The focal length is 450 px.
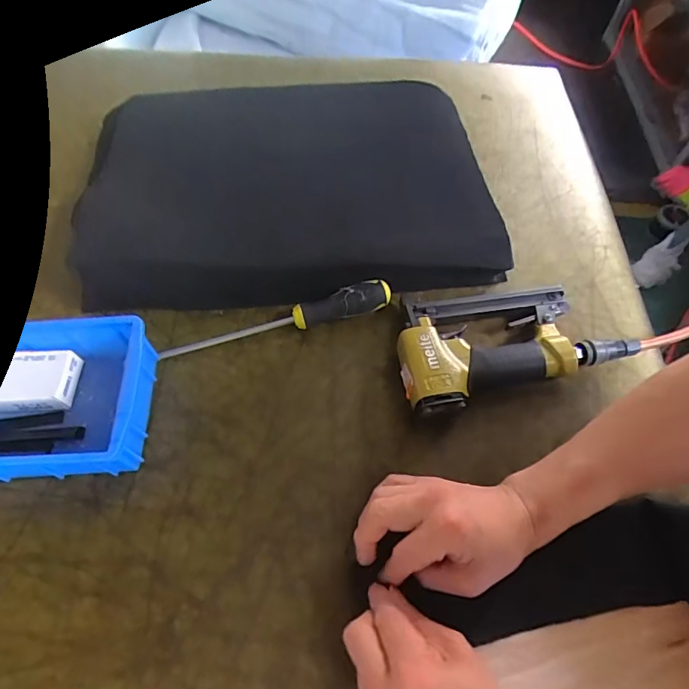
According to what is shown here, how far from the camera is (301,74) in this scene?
73.8 centimetres

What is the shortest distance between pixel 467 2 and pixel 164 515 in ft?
4.800

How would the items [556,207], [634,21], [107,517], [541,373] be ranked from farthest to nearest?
[634,21] → [556,207] → [541,373] → [107,517]

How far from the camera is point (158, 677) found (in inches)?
13.47

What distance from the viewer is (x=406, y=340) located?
0.453m

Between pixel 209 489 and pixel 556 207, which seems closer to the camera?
pixel 209 489

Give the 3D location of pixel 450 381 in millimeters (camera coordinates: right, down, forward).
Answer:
(99, 35, 423)

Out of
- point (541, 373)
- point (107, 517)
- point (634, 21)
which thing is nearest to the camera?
point (107, 517)

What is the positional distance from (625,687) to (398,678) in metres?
0.189

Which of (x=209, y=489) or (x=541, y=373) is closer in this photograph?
(x=209, y=489)

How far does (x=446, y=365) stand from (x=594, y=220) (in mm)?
333

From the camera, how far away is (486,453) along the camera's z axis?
429 mm

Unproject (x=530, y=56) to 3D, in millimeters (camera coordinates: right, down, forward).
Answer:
(806, -1249, 1965)

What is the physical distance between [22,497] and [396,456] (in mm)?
332

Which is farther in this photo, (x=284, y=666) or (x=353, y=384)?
(x=353, y=384)

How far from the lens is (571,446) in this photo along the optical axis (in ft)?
1.237

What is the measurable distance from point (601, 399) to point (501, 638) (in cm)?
25.0

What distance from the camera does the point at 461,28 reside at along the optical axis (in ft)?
4.355

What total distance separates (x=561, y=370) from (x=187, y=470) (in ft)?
1.223

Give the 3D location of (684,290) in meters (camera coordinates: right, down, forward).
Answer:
(1.306, -0.207, 1.745)

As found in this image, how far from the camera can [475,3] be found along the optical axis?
4.123ft

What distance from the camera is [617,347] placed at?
47.0 cm

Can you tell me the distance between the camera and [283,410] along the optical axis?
45.1 centimetres
